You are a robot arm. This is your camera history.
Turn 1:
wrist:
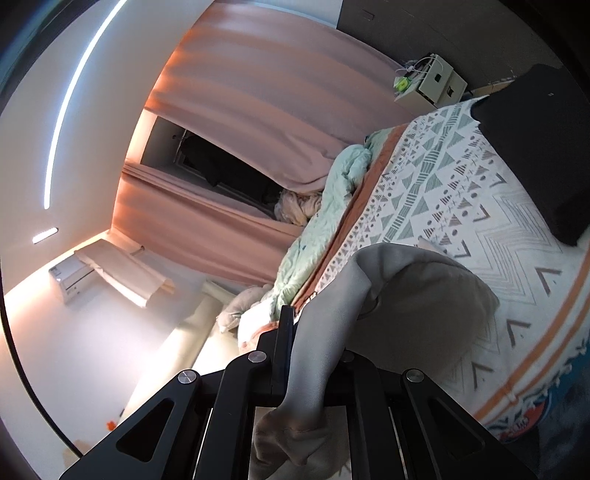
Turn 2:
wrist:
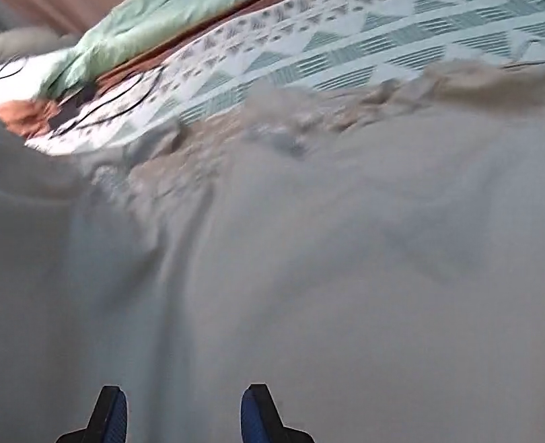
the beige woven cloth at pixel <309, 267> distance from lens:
0.2 metres
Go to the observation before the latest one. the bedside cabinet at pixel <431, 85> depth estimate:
0.9 metres
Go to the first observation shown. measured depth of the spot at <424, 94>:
1.0 metres
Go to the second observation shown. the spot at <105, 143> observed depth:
0.6 metres
